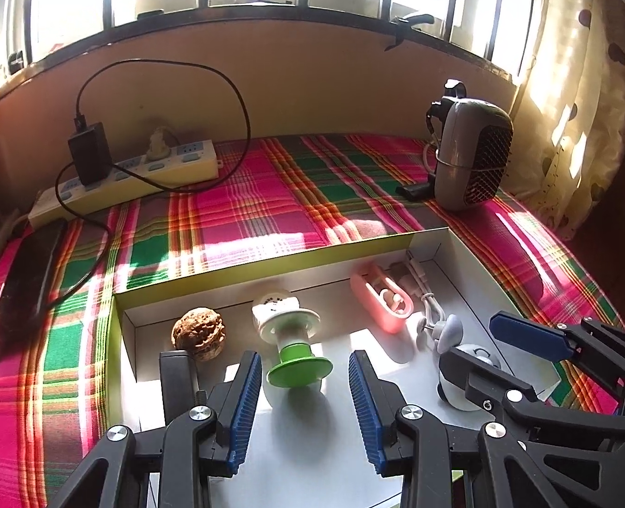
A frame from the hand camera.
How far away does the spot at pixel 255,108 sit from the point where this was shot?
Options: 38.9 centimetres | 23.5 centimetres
38.9 centimetres
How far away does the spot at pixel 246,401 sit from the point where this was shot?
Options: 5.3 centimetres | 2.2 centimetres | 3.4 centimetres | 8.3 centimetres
8.3 centimetres
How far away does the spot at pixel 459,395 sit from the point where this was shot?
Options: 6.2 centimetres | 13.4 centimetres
13.4 centimetres
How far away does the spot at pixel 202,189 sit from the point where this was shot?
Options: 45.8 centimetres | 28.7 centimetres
28.7 centimetres
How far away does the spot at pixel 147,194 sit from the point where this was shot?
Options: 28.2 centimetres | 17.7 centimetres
28.2 centimetres
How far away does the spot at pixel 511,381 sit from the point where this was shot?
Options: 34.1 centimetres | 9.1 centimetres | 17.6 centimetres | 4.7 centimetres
9.1 centimetres
